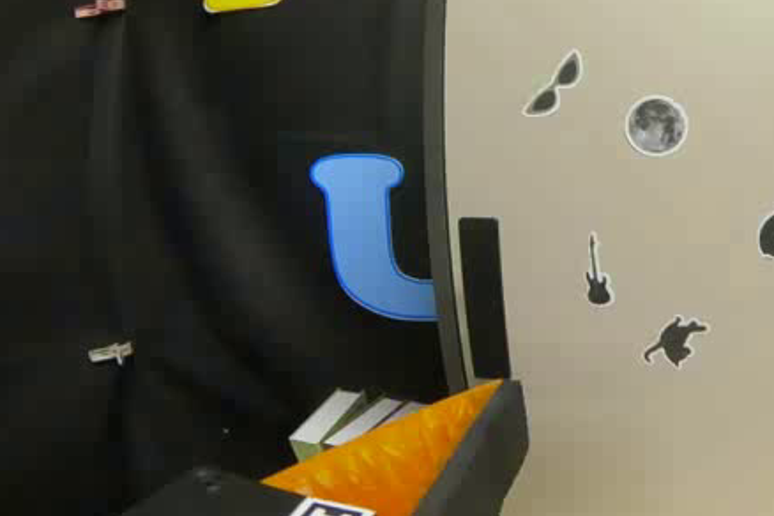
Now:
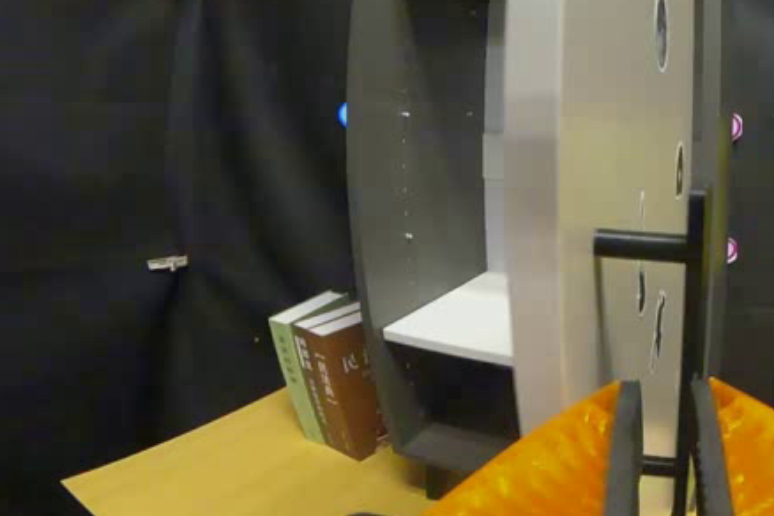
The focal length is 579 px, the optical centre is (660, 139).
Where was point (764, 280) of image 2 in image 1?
out of view
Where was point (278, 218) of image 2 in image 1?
[239, 297]
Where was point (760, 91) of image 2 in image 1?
out of view
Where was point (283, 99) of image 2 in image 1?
[240, 146]
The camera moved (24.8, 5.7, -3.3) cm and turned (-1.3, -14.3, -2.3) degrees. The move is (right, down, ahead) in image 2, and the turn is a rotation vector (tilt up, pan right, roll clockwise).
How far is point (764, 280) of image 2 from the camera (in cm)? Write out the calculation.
Same point in image 1: out of view, so can't triangulate
Estimated depth: about 100.6 cm
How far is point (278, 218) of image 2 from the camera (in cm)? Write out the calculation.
Same point in image 1: (239, 297)
Lens distortion: too large to triangulate
Estimated depth: about 93.0 cm
